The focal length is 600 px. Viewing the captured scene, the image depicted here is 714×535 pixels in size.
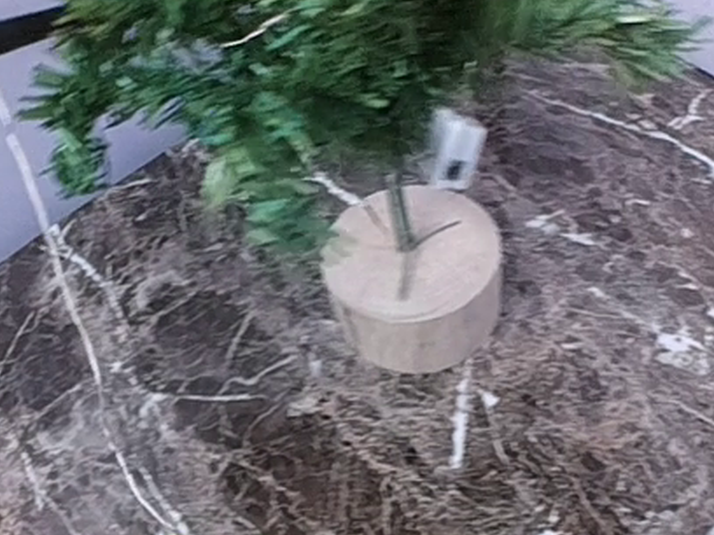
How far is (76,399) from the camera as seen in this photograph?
1.143ft

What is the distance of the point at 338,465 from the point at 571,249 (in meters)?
0.190

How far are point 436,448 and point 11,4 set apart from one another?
0.438m

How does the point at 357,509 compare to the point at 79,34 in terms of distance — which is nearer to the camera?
the point at 79,34

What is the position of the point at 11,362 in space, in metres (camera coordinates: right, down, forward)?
(-0.249, 0.066, 0.379)

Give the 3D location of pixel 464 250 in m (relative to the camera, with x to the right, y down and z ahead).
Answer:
(0.055, -0.009, 0.305)

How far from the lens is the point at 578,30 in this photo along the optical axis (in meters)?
0.154

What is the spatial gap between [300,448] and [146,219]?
0.779 feet

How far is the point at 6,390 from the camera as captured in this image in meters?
0.363

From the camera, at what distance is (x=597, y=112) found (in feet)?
1.405

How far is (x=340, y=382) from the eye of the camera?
0.326m

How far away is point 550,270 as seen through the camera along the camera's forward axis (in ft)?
1.136

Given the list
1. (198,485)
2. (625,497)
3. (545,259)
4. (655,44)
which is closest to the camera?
(655,44)

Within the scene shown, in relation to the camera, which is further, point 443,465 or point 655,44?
point 443,465

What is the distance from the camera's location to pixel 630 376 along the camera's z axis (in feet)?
0.966

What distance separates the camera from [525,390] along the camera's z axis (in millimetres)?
301

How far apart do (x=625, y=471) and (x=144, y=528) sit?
25.1 cm
